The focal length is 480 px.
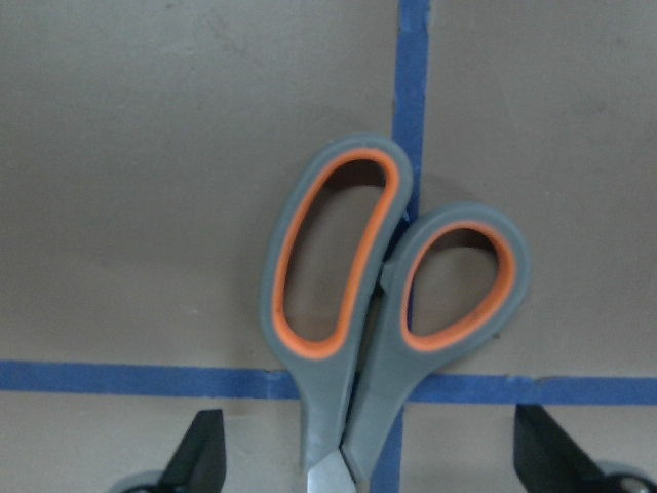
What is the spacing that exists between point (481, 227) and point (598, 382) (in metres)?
0.068

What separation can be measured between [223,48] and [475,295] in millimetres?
109

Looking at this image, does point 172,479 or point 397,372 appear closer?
point 172,479

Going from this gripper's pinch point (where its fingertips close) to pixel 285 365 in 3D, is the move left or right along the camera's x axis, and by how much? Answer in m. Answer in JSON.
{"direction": "left", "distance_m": 0.025}

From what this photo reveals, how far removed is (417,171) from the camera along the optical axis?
15.0cm

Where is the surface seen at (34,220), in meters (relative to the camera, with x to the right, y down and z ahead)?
(-0.090, -0.008, 0.145)

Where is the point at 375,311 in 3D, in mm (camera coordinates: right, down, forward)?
(14, 21, 151)

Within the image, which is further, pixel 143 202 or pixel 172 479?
pixel 143 202

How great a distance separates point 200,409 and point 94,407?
33mm

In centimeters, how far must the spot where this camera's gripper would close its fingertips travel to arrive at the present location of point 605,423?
8.1

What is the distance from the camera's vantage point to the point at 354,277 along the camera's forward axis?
0.146 meters

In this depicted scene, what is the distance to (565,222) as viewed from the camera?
15.4 centimetres

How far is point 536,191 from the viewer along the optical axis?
152mm

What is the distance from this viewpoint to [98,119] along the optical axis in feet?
0.469

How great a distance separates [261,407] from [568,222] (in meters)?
0.116

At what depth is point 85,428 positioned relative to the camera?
15.1 cm

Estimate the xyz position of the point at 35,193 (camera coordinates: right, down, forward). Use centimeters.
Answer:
(-8.9, -1.6, 14.4)

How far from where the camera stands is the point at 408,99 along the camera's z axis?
0.147m

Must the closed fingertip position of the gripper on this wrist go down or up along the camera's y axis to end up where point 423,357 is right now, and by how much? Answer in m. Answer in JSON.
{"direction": "up", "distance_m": 0.023}

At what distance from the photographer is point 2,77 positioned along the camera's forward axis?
14.0 centimetres

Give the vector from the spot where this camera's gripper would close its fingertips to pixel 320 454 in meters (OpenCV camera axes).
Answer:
(-0.015, 0.008, -0.010)

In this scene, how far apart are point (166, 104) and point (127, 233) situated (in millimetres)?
41

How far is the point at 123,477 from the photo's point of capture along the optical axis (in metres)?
0.154

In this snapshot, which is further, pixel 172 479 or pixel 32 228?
pixel 32 228
